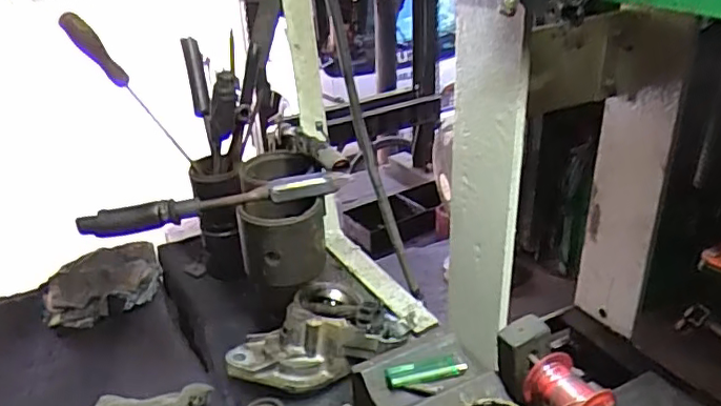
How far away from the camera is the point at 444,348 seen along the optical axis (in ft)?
2.056

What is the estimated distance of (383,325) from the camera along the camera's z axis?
0.676 m

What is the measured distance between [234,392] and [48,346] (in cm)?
29.7

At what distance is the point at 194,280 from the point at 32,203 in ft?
1.073

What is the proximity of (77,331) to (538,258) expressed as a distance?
1.848m

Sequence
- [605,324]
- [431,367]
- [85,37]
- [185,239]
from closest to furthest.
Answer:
[431,367] < [85,37] < [185,239] < [605,324]

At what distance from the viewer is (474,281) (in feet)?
2.958

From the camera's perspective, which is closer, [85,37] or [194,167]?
[85,37]

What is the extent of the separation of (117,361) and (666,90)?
2.829 feet

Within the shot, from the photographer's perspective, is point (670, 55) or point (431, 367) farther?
point (670, 55)

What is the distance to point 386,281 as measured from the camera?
86.4cm

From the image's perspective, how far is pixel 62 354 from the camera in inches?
31.06

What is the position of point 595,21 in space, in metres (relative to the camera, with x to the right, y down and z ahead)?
(0.334, -0.258, 0.893)

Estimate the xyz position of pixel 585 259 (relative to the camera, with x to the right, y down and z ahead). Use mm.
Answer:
(415, 104, 1145)

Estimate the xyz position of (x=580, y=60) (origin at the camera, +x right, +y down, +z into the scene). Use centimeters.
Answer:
(32.7, -21.2, 93.2)

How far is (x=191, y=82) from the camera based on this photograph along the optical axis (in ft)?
2.853

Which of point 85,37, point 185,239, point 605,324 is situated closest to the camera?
point 85,37

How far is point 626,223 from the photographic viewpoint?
1.042 meters

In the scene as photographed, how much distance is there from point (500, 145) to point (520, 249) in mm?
1623

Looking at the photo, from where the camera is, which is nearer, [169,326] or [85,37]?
[85,37]

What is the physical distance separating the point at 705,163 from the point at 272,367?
0.536m

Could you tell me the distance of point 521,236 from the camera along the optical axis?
232.9cm

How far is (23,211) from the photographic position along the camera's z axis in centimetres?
100.7
